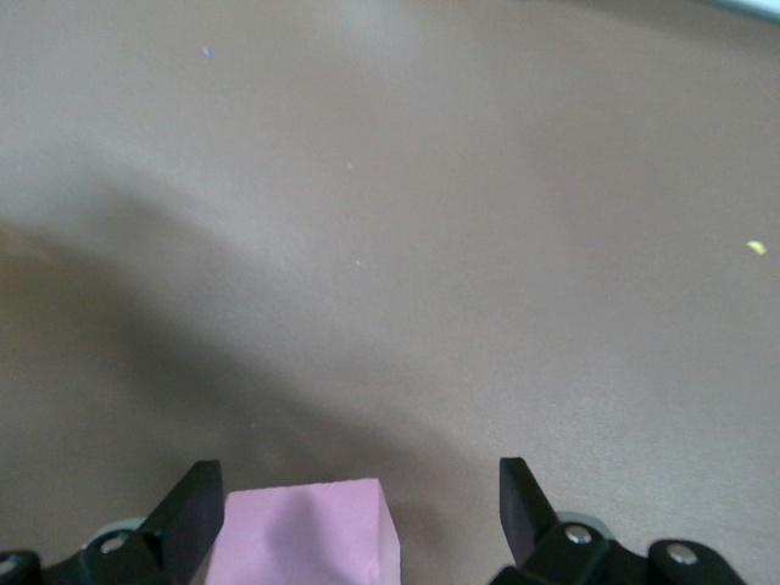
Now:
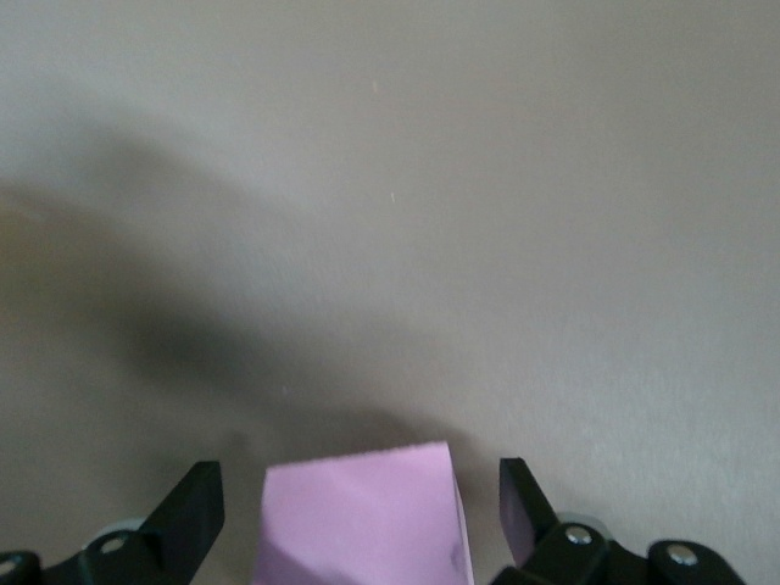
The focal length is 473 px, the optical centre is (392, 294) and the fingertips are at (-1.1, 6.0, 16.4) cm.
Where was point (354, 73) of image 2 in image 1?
[331, 154]
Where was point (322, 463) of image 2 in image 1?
[275, 490]
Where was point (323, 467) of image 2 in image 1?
[277, 492]
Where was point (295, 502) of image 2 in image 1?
[250, 522]
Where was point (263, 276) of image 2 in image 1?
[244, 322]
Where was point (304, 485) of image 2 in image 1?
[259, 508]
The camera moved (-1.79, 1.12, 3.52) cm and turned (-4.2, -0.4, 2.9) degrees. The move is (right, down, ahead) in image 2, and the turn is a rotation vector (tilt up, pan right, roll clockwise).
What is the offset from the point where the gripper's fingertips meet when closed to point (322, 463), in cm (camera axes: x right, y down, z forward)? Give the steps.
In image 1: (275, 490)
Lens distortion: small
Without the rotation = (275, 490) rotated by (4.2, 0.4, -2.9) degrees = (291, 456)
Disparity in x = 291 - 322 = -31 px
Pixels from centre = 291 - 392 = -101 px
Depth = (focal length * move right - pixels from centre * move ahead) / disparity = (473 * (-1.79) - (-101) * 3.52) / (-31) = (-846.67 - (-355.52)) / (-31) = -491.15 / (-31) = 15.8 cm
Right of the camera = (x - centre x) * depth / focal length = (322 - 392) * 15.8 / 473 = -2.3 cm
Down from the camera = (y - centre y) * depth / focal length = (463 - 294) * 15.8 / 473 = 5.6 cm
Offset = (right, down, depth) - fingertips = (-2.3, 5.6, 15.8) - (-1.1, 6.0, 16.4) = (-1.2, -0.4, -0.6) cm
Would closing now pinch that exact spot? yes
